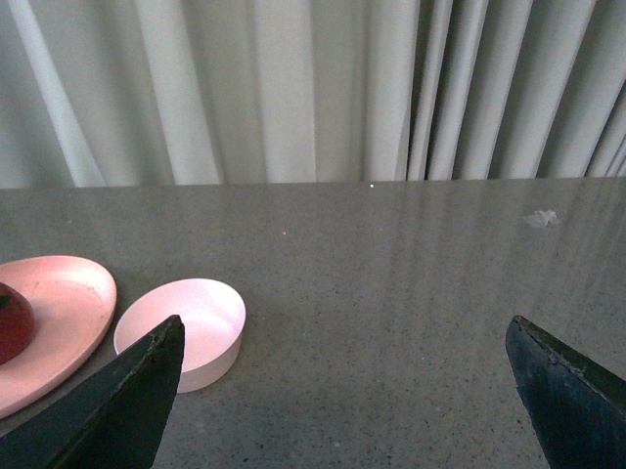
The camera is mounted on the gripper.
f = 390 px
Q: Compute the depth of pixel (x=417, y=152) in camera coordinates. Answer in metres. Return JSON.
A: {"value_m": 0.68}
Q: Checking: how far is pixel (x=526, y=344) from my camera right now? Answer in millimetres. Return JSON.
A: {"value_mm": 92}
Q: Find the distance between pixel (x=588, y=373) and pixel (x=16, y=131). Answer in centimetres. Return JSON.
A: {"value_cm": 86}
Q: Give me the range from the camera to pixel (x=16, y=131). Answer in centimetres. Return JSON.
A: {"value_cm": 68}
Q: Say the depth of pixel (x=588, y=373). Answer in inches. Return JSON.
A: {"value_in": 3}
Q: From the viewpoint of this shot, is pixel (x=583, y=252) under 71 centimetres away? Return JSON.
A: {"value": true}
